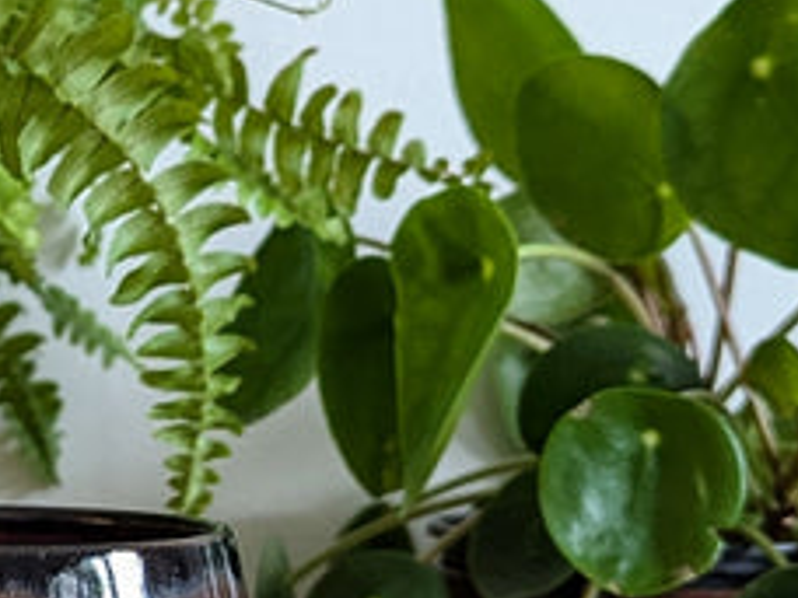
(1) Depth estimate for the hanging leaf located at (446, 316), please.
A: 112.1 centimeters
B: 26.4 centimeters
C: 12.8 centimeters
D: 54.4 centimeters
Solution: D
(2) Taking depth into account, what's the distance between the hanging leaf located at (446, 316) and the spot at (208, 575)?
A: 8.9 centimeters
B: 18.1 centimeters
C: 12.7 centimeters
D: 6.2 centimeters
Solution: A
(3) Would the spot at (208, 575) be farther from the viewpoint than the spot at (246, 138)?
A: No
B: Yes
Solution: A
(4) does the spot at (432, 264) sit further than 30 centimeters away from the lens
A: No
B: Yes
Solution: B
